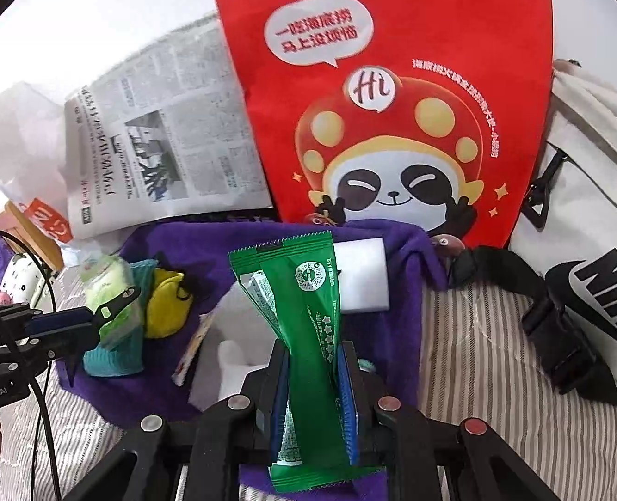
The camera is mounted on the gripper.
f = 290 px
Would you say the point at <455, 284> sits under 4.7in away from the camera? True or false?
False
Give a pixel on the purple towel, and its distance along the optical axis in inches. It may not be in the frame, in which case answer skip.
<211, 248>, 11.6in
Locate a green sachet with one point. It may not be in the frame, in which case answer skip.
<304, 313>
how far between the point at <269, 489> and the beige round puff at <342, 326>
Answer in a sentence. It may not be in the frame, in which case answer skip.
skip
